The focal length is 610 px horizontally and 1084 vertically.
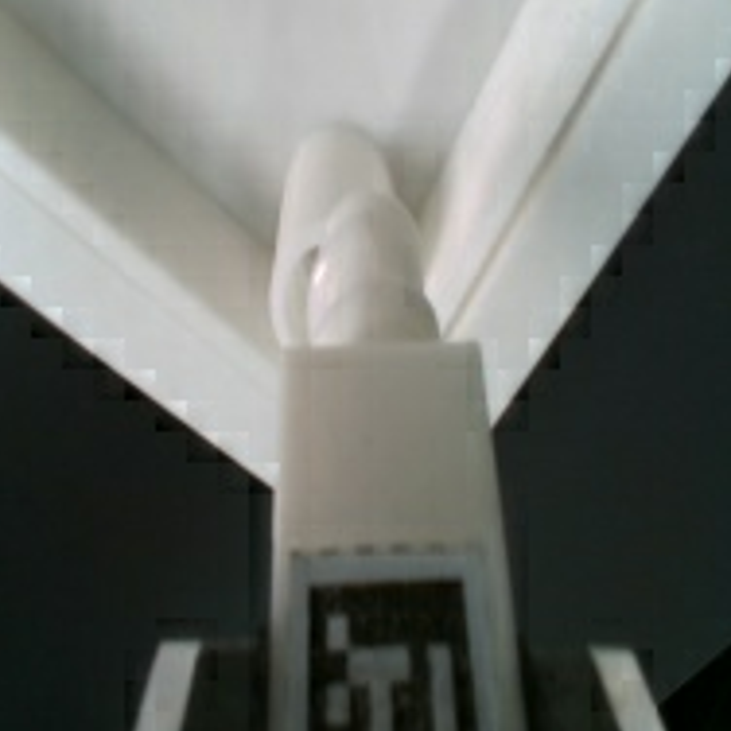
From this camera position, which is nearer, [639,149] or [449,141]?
[639,149]

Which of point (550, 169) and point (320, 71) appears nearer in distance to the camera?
point (550, 169)

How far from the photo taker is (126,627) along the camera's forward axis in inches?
10.74

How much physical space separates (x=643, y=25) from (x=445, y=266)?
52 mm

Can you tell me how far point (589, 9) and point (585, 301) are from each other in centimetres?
7.4

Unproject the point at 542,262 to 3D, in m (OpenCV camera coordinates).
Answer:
(0.042, -0.014, 0.148)

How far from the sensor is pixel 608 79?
5.12 inches

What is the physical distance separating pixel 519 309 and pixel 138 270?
0.316 feet

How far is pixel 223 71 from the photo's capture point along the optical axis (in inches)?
6.32

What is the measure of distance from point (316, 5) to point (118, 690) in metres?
0.23

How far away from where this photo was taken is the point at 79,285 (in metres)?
0.16

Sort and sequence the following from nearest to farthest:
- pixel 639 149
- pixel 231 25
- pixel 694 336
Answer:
pixel 639 149 → pixel 231 25 → pixel 694 336

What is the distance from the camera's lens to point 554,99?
0.13m

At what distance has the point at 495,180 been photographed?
0.14 meters

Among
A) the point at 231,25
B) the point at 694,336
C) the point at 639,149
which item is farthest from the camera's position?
the point at 694,336

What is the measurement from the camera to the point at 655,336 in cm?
19.3

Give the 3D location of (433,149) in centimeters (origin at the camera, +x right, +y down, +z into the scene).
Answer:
(1.8, -3.3, 16.7)

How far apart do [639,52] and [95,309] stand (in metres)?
0.14

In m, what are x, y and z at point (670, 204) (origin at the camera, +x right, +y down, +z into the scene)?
(0.085, -0.025, 0.175)

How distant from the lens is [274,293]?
15.7 cm

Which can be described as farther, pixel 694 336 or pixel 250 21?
pixel 694 336

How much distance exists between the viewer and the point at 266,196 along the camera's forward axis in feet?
0.57

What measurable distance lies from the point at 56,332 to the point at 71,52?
0.07 metres
